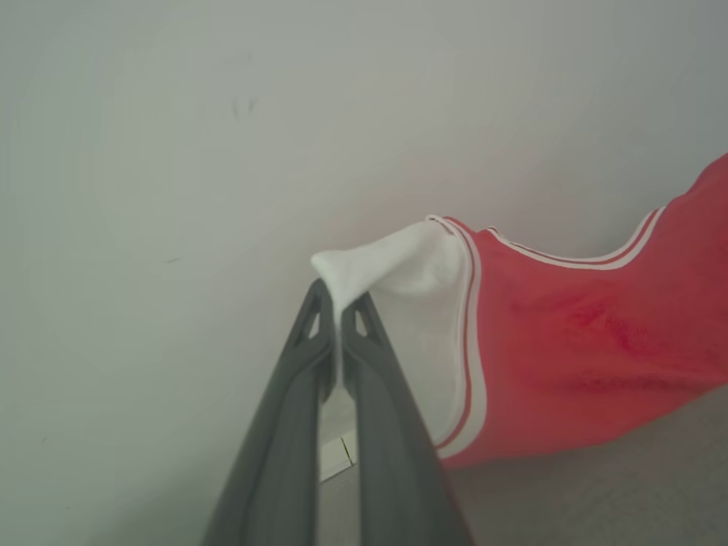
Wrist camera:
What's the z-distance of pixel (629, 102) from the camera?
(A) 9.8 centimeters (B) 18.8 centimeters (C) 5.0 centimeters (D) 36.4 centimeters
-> D
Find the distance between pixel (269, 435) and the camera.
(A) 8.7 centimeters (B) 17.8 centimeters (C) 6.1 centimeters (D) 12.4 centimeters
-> C
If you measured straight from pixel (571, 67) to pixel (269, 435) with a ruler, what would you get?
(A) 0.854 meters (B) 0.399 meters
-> B
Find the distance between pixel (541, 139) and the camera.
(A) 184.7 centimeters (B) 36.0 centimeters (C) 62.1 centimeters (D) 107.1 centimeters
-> B
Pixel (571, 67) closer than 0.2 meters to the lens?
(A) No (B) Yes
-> A
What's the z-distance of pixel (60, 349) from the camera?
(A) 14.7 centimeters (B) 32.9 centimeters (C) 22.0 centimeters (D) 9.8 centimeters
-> B
